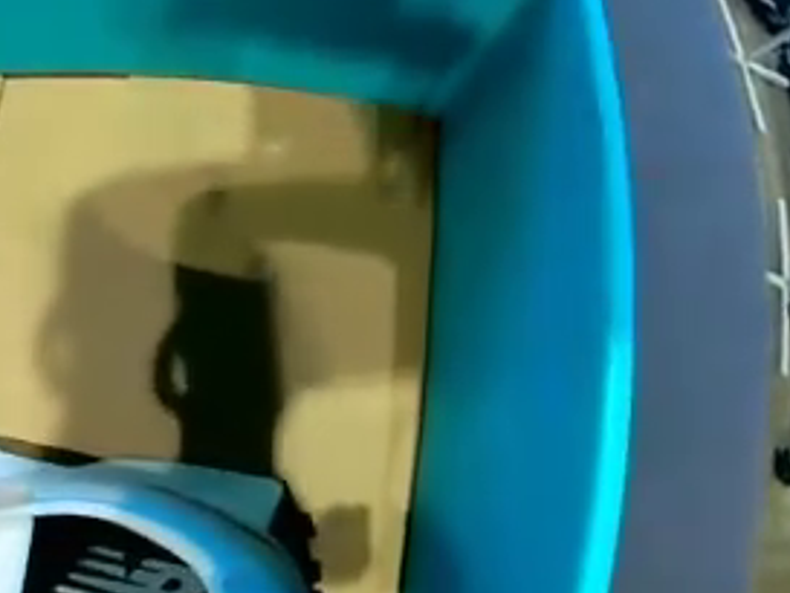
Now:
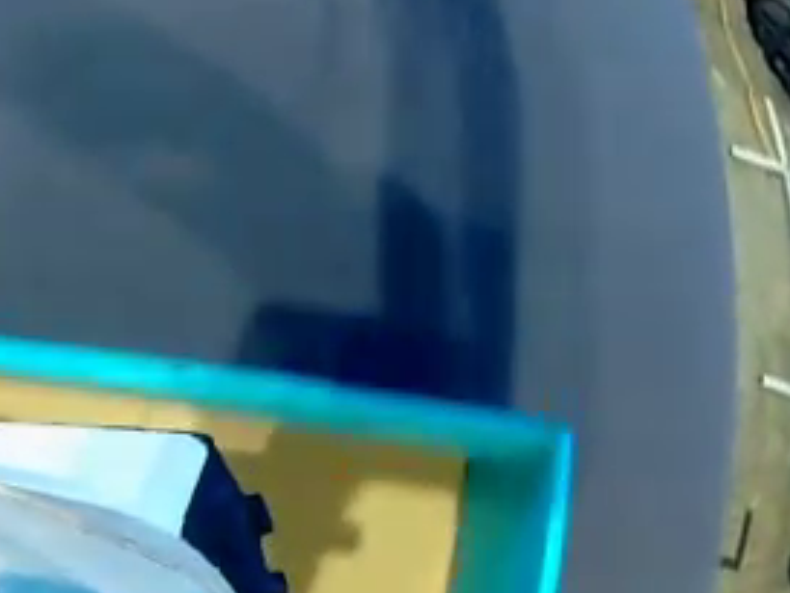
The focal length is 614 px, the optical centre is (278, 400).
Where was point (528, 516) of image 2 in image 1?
[544, 62]
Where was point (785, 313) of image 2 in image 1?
hidden
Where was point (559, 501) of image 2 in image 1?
out of view
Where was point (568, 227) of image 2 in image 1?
out of view
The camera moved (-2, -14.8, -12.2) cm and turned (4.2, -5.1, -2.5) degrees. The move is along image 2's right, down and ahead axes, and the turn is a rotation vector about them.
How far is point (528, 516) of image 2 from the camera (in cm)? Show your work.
Same point in image 1: (544, 62)
Lens distortion: too large to triangulate
Depth ≈ 28.0 cm
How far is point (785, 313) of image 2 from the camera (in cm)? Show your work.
Same point in image 1: hidden, so can't triangulate
Depth ≈ 117.0 cm
